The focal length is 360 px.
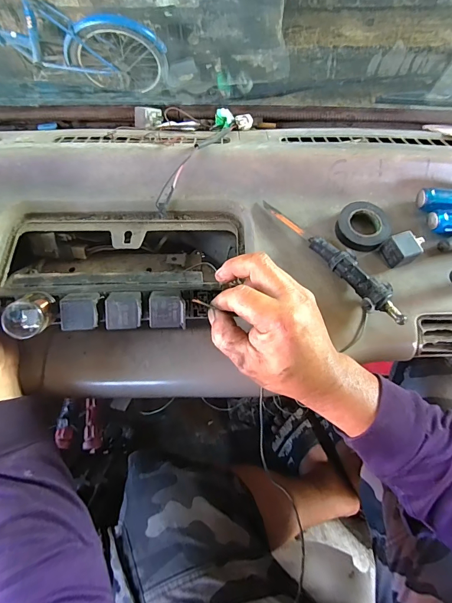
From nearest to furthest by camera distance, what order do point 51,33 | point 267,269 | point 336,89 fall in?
point 267,269
point 51,33
point 336,89

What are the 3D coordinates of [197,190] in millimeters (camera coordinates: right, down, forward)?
(-34, -140, 429)

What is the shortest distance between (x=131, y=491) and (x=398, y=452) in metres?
0.35

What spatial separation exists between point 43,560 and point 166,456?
0.865 ft

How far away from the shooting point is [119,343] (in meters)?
0.38

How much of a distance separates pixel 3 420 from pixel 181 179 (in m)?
0.30

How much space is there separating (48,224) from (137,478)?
355 mm

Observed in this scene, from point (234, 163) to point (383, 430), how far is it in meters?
0.32

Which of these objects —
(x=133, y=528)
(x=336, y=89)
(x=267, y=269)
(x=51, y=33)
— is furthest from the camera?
(x=336, y=89)

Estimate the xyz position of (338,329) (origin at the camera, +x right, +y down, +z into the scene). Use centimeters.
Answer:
(11.8, 2.6, 37.7)

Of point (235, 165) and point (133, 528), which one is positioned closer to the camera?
point (235, 165)

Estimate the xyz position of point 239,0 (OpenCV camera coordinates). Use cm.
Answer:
(5.7, -132.2, 140.8)

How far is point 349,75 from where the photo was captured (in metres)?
1.69

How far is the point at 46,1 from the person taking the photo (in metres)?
1.37

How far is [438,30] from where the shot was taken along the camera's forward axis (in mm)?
1522

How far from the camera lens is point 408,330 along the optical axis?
38.3 cm

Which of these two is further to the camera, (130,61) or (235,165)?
(130,61)

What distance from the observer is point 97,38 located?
1523 mm

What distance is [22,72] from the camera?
1745 millimetres

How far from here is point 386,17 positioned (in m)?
1.57

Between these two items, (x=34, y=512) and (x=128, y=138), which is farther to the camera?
(x=128, y=138)

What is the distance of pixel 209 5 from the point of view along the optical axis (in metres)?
1.44

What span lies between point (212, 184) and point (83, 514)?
1.173 ft
